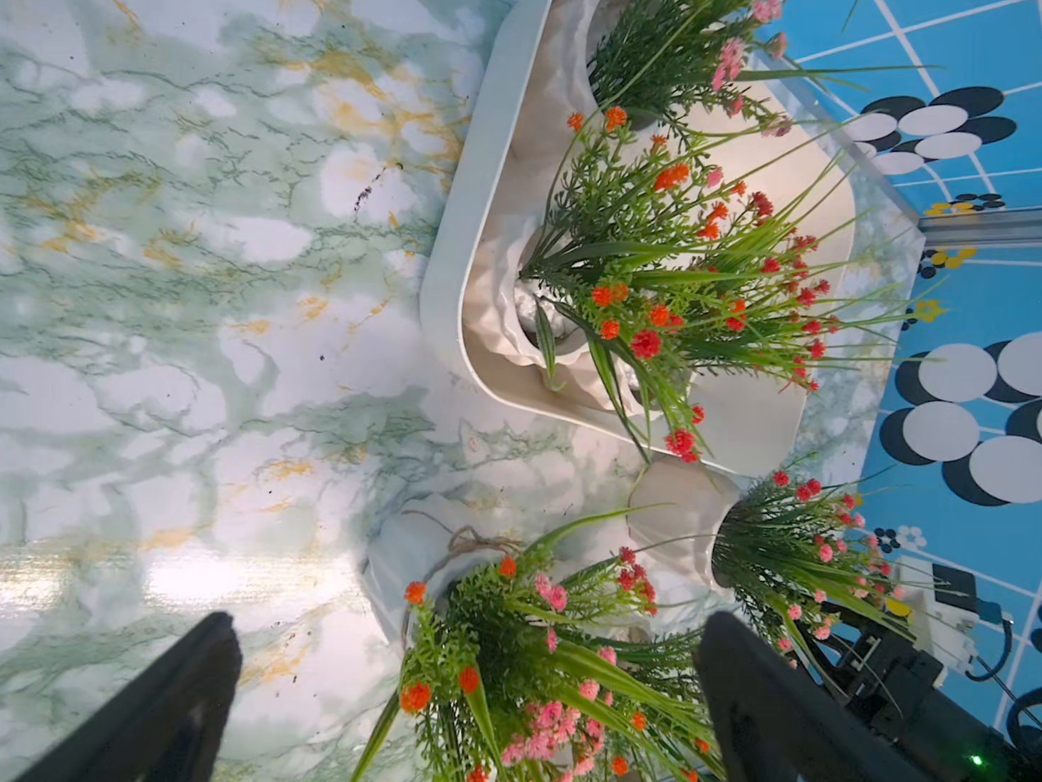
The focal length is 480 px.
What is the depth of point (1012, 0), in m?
0.379
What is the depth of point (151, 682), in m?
0.073
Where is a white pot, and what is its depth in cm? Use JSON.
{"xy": [701, 495], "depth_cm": 40.6}
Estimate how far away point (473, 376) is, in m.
0.257
